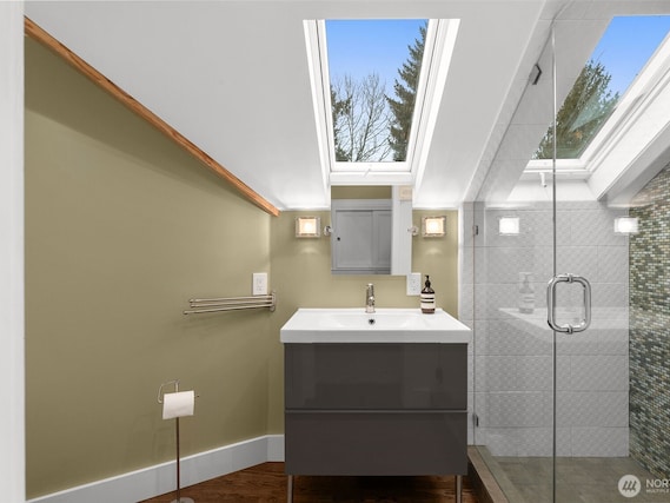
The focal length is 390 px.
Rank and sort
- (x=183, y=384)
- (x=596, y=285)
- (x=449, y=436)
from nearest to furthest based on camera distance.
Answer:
(x=596, y=285) < (x=449, y=436) < (x=183, y=384)

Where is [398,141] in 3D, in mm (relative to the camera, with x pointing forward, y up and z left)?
(2127, 595, -348)

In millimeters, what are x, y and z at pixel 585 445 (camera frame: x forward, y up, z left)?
(1125, -569, -736)

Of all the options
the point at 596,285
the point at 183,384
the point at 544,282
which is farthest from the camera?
the point at 183,384

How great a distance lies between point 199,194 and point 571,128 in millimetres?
1647

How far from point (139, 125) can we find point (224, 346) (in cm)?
116

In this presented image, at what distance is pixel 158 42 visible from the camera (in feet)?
4.42

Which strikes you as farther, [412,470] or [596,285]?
[412,470]

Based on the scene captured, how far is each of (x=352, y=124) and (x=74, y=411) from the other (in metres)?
1.83

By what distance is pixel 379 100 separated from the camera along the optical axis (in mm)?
1930

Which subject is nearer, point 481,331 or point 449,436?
point 449,436

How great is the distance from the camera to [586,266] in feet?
3.70

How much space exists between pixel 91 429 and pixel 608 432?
1946 millimetres

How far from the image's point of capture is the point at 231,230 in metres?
2.13

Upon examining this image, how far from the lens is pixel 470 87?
59.3 inches

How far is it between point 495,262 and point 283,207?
1.20 meters

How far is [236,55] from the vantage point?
1385 millimetres

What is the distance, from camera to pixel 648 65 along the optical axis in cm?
86

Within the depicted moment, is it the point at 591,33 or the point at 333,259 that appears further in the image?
the point at 333,259

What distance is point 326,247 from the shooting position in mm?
2306

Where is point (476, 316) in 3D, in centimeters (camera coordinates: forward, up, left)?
(215, -36, -78)

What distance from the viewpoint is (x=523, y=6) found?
121 centimetres

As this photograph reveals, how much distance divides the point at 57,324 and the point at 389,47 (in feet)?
5.99
